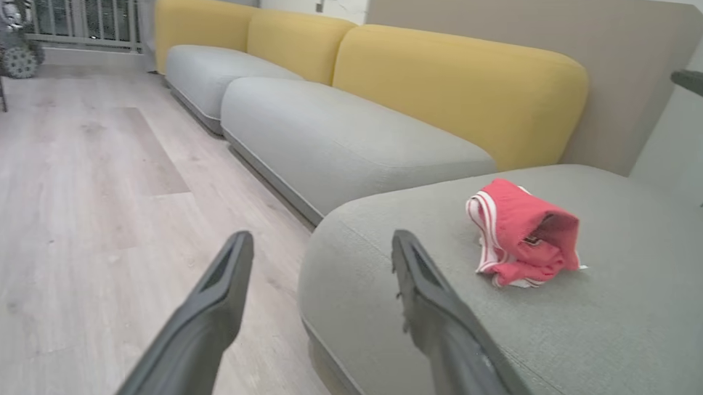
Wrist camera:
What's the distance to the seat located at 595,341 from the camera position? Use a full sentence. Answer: The scene depth at the seat located at 595,341 is 16.6 inches.
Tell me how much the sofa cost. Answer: I can't tell what the sofa cost from a photo.
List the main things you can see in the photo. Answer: There is a long grey and yellow sofa, a crumpled red and white cloth, a pale wood floor, a railing, part of a wheeled object and two dark gripper fingers.
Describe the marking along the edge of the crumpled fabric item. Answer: White and red stripes
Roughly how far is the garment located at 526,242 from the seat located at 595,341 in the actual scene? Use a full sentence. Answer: As the crow flies, the garment located at 526,242 to the seat located at 595,341 is 5.3 inches.
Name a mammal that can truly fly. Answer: A bat is a mammal that can truly fly.
